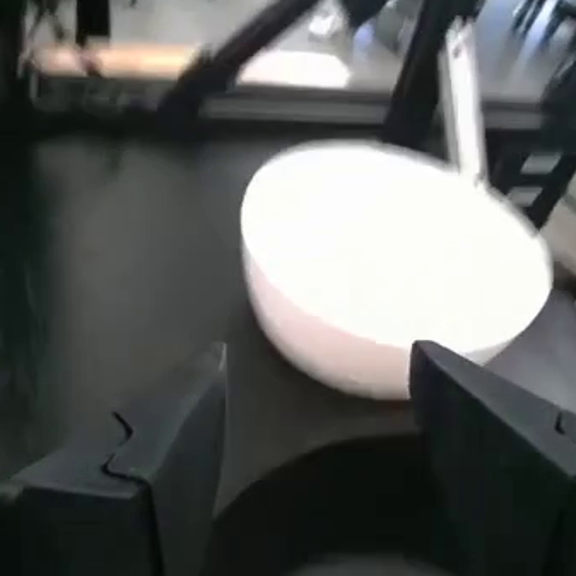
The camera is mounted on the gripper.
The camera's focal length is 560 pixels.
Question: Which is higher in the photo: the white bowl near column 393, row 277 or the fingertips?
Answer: the white bowl near column 393, row 277

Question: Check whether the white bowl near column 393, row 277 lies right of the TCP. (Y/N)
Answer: Y

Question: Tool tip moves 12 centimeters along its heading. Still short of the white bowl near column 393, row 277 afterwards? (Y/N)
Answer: Y

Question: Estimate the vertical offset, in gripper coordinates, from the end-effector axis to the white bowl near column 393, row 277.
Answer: 6.6 centimeters down

